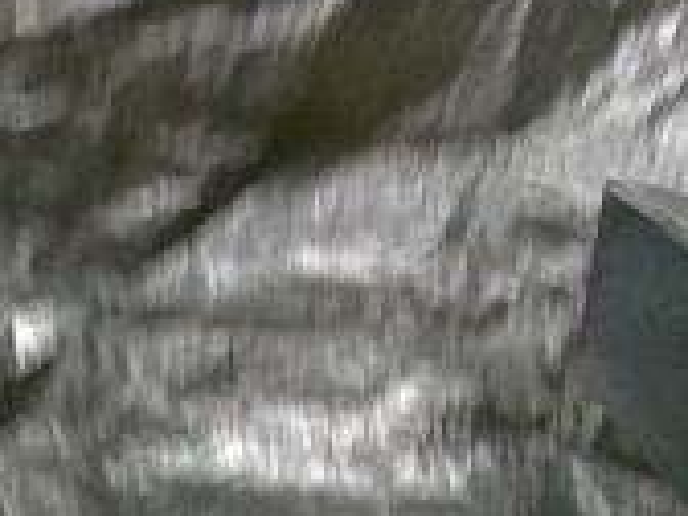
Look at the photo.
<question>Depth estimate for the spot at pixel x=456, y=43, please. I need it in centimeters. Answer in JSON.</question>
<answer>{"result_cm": 11.8}</answer>
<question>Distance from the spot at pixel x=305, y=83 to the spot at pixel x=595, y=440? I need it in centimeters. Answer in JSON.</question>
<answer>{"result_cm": 5.8}</answer>
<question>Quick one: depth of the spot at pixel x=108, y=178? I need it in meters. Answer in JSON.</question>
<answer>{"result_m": 0.115}</answer>
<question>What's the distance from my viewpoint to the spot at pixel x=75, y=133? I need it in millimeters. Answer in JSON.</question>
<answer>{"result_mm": 113}</answer>
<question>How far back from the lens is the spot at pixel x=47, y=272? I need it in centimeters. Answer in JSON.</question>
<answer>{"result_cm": 11.7}</answer>
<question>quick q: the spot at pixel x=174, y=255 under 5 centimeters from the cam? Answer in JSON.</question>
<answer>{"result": false}</answer>
